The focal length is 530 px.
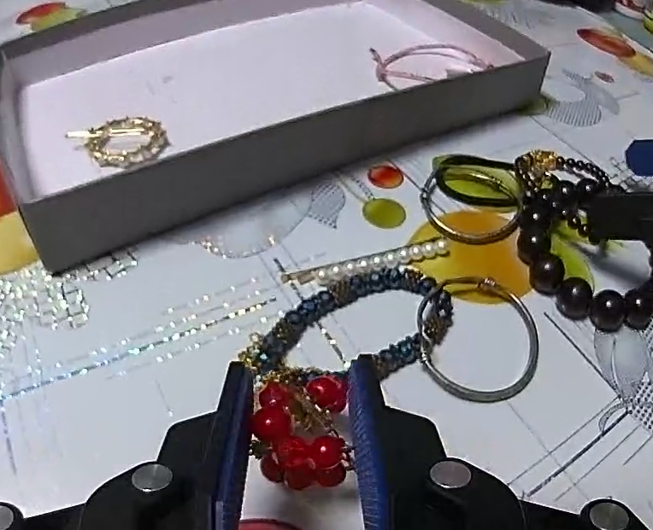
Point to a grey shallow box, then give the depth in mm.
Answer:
[218, 184], 207 mm

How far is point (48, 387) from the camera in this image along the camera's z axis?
157 mm

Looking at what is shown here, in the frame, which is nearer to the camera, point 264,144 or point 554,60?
point 264,144

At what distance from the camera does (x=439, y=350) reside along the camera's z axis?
0.582 feet

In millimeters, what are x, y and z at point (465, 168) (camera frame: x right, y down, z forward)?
(69, -47, 252)

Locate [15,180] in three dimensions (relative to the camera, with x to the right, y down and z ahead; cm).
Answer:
(-13.4, -3.6, 19.7)

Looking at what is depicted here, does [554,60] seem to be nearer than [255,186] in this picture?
No

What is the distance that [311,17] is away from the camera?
1.217ft

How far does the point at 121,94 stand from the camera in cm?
28.4

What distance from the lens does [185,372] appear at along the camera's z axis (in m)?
0.166

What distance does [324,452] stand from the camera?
0.124 m

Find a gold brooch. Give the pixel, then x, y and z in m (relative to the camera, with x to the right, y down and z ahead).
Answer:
[123, 139], at (-0.102, -0.063, 0.247)

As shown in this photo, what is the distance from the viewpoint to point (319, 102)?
0.282m

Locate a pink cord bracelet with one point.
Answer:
(432, 65)

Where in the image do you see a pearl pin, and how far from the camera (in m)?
[373, 261], 0.204 m

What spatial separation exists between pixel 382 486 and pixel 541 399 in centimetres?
10.5

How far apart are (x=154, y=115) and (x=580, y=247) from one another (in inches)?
8.90

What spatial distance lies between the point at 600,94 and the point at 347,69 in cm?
18.6

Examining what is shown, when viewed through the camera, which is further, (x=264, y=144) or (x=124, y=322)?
(x=264, y=144)

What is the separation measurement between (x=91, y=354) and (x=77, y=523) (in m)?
0.104

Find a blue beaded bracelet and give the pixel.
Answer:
(345, 311)

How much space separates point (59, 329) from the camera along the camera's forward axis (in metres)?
0.173
